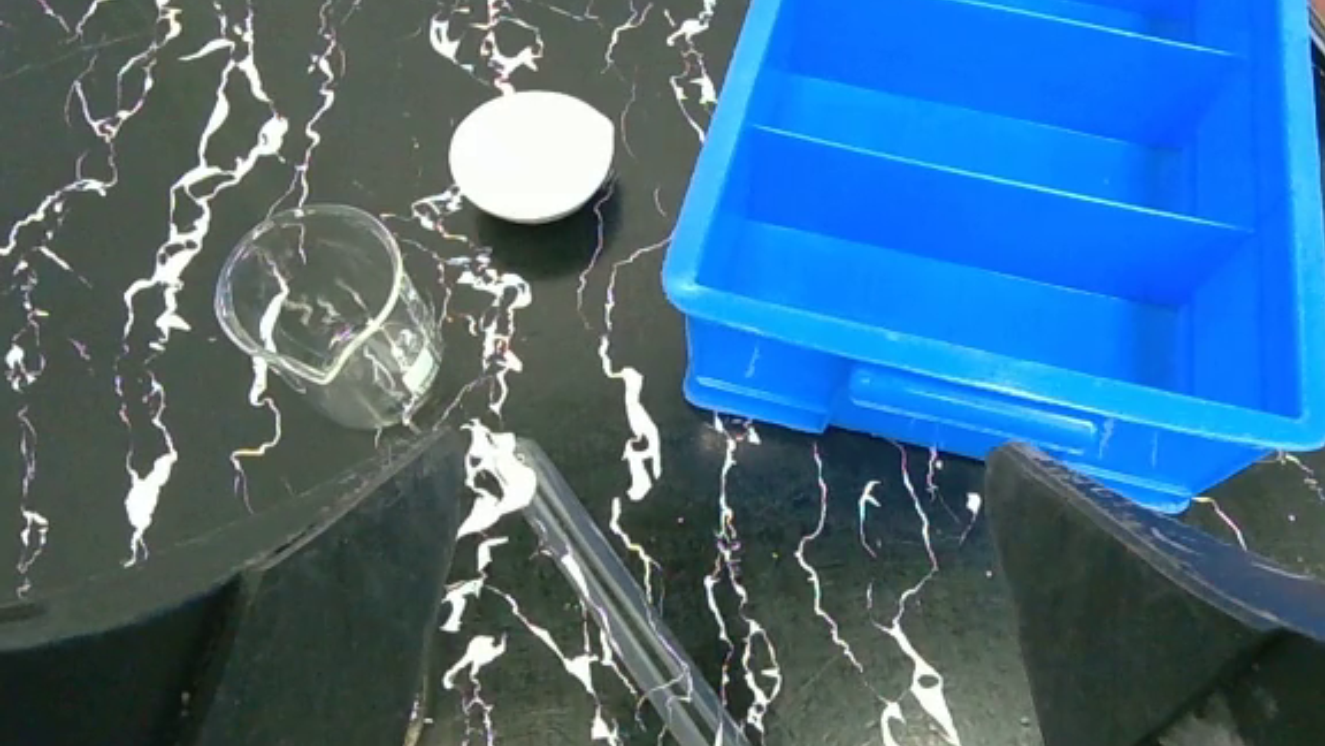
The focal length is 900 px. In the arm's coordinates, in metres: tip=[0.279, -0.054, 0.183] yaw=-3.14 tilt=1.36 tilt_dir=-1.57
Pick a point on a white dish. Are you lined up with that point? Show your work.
White dish: at (532, 157)
Going straight down, the gripper lands at: (719, 648)
Error right in the picture ≈ -0.082 m
Error up in the picture ≈ 0.193 m
Picture right, in the arm's axes = (cos(yaw), sin(yaw)) = (cos(-3.14), sin(-3.14)) = (-1.000, -0.002)
Picture up, in the arm's axes = (-sin(yaw), cos(yaw)) = (0.002, -1.000)
Move = error right * picture right + error up * picture up = -0.082 * (-1.000, -0.002) + 0.193 * (0.002, -1.000) = (0.082, -0.193) m
Goal = tip + move = (0.279, -0.054) + (0.082, -0.193) = (0.361, -0.247) m
Length of the move = sqrt(0.082^2 + (-0.193)^2) = 0.210 m
Lined up (within 0.02 m)? 0.210 >= 0.02, so no
